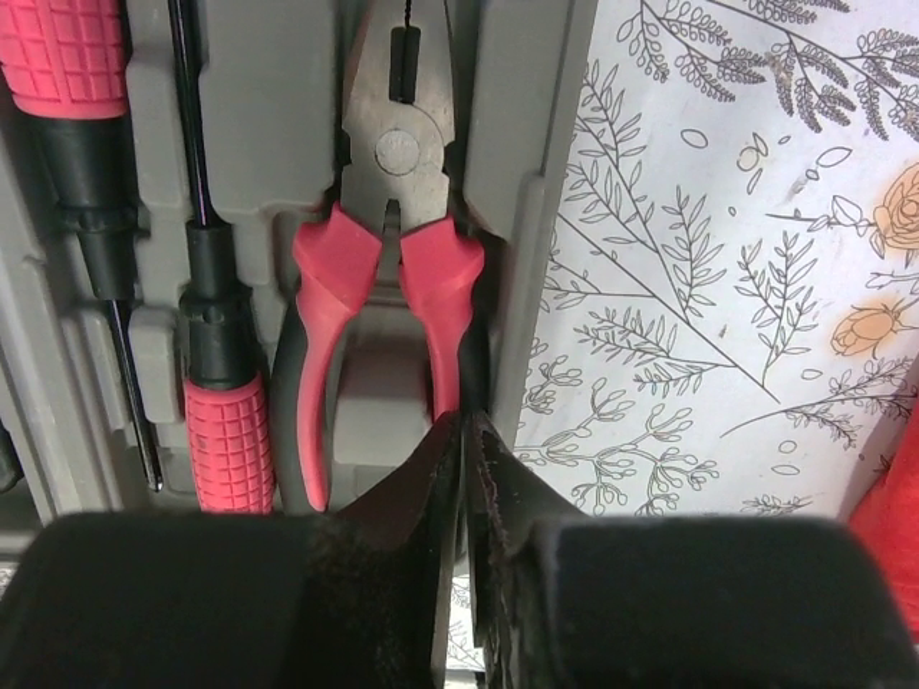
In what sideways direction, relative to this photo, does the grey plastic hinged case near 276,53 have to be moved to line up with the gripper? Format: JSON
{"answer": "right"}
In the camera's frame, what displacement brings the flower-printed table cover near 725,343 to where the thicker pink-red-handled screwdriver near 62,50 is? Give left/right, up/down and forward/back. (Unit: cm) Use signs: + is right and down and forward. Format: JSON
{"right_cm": -15.7, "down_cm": -5.4, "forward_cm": -7.0}
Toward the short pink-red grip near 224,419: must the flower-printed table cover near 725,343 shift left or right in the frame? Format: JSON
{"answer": "left"}
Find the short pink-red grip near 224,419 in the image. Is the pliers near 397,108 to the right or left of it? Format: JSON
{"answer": "right"}
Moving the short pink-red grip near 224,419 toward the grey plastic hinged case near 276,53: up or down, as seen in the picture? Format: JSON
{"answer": "up"}
